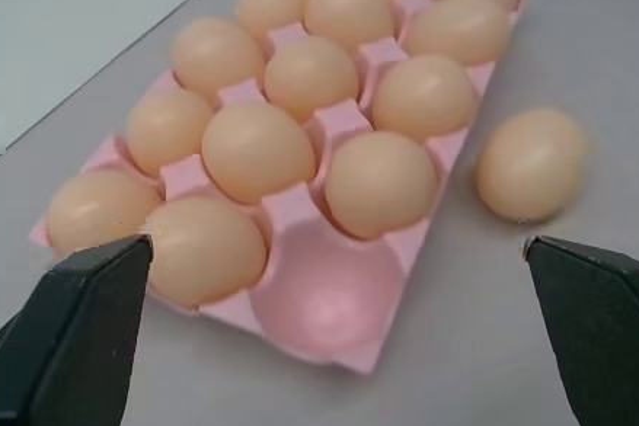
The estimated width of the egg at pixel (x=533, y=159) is 1.6 in.
